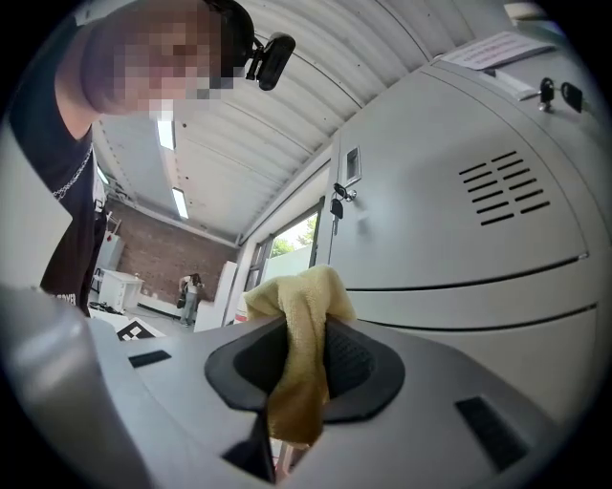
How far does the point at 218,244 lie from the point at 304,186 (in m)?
3.854

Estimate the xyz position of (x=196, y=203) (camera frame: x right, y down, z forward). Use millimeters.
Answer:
(-2657, -938, 2914)

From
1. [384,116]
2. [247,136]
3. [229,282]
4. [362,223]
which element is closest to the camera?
[362,223]

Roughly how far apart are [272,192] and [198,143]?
1.335 metres

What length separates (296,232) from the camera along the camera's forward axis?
2230mm

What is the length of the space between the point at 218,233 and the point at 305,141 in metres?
3.919

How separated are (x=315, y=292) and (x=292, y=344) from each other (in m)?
0.044

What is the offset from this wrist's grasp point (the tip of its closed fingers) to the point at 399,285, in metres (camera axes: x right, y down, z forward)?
(0.091, -0.015, 0.009)

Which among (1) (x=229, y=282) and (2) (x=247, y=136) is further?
(1) (x=229, y=282)

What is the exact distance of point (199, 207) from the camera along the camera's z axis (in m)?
3.059

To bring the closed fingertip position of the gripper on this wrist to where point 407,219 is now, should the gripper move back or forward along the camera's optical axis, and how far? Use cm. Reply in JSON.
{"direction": "forward", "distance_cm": 2.2}

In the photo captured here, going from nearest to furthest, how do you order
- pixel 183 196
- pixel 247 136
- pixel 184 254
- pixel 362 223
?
1. pixel 362 223
2. pixel 247 136
3. pixel 183 196
4. pixel 184 254

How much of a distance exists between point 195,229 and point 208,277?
1503 mm

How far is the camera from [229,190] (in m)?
2.375

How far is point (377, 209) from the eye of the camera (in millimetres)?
166

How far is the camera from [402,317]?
0.101 metres

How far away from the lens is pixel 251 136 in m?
1.382

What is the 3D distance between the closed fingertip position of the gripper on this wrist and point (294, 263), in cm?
185.4

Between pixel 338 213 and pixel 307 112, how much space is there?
5.018 ft

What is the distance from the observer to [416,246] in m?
0.113

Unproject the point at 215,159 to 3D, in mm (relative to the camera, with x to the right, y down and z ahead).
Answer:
(-1334, -1213, 1730)

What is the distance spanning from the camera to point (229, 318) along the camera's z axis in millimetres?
3002

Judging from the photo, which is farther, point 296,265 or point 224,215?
point 224,215

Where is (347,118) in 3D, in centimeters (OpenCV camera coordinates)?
(38.8, -118.9, 110.2)

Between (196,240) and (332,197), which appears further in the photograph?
(196,240)

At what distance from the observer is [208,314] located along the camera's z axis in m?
2.751

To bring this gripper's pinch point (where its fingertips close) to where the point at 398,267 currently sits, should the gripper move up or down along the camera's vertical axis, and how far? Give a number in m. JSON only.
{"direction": "up", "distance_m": 0.029}
